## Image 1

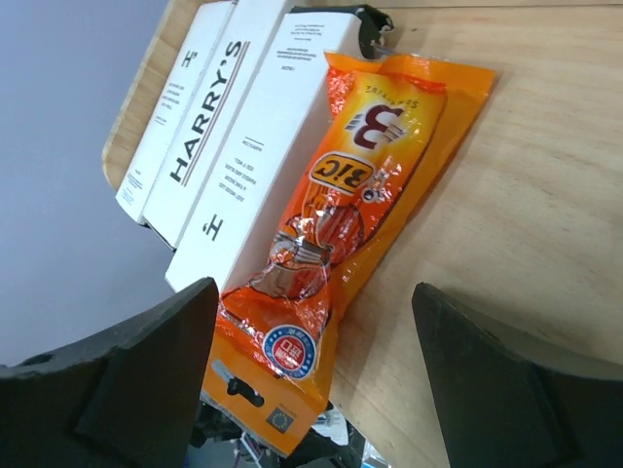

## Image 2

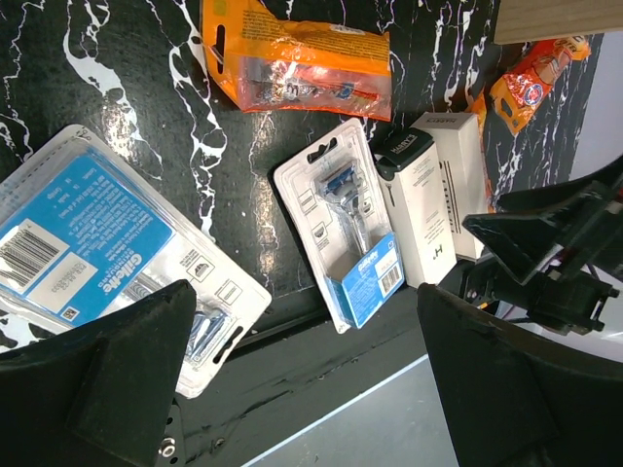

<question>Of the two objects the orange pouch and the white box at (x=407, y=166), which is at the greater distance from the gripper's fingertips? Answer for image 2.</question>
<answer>the white box</answer>
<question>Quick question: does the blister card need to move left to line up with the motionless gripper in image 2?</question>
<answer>yes</answer>
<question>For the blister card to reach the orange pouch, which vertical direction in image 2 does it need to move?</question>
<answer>up</answer>
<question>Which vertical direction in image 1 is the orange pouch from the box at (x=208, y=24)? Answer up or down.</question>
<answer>down</answer>
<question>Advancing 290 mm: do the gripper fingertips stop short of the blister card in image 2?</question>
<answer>no</answer>
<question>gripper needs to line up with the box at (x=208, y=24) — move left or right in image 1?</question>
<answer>left</answer>
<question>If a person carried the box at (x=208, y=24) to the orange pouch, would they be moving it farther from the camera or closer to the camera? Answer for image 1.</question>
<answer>closer</answer>
